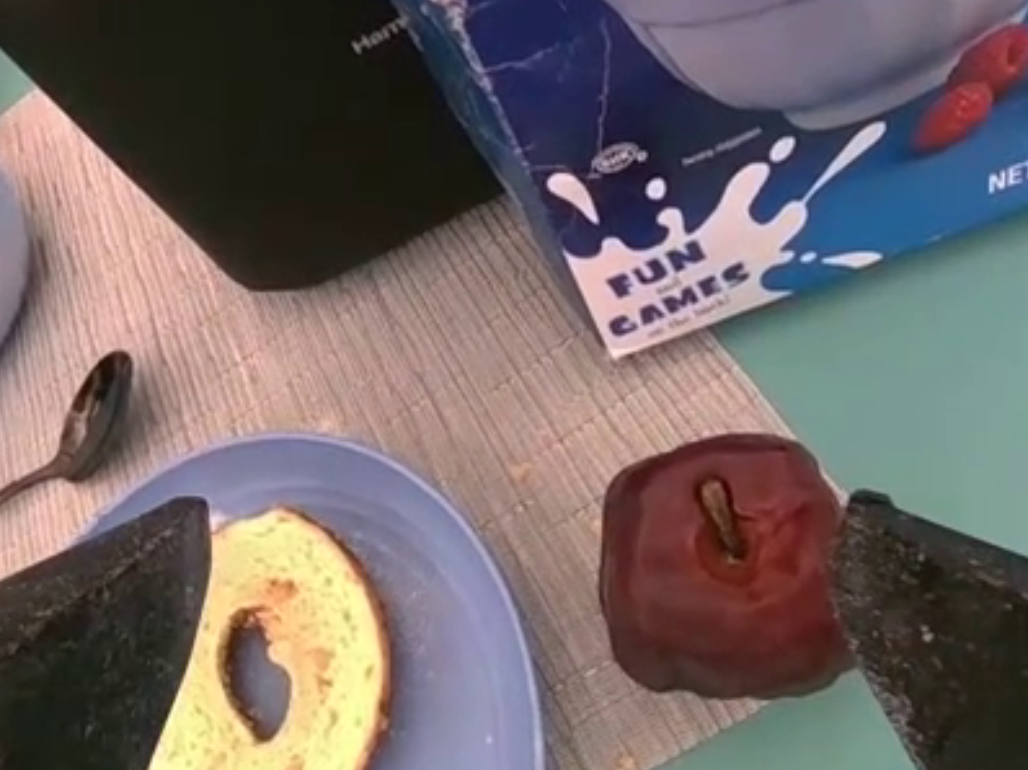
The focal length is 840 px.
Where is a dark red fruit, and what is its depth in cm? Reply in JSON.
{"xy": [727, 569], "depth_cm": 17.2}
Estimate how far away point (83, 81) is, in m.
0.239
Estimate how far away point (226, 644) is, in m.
0.266
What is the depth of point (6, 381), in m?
0.402
